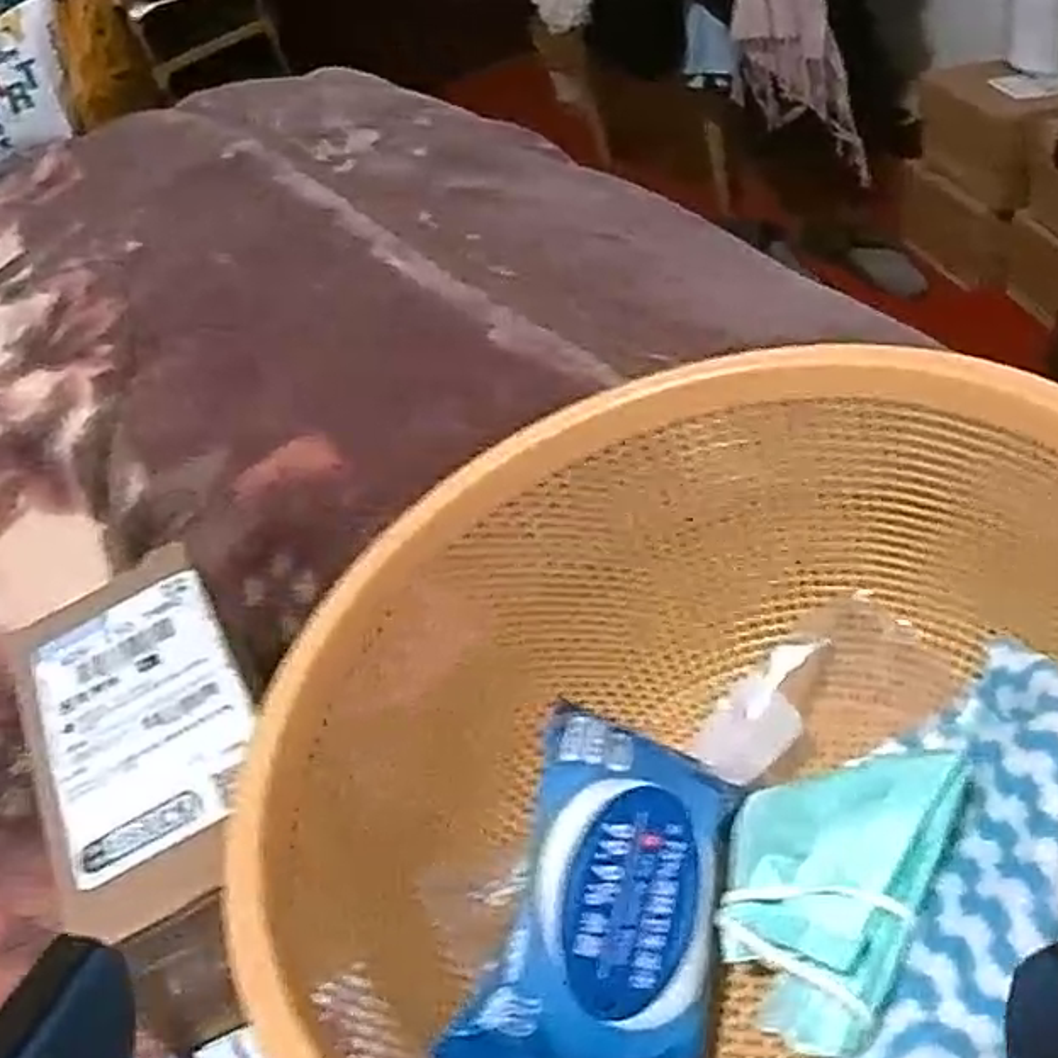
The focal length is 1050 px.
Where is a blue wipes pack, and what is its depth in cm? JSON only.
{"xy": [593, 1002], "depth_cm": 27.4}
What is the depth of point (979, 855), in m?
0.268
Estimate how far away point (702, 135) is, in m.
1.536
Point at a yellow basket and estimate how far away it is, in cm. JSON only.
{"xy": [622, 559], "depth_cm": 35.6}
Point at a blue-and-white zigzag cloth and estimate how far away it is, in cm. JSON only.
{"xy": [1028, 873], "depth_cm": 24.9}
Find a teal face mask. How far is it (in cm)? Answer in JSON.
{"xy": [839, 858], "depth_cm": 27.7}
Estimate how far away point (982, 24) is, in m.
1.316
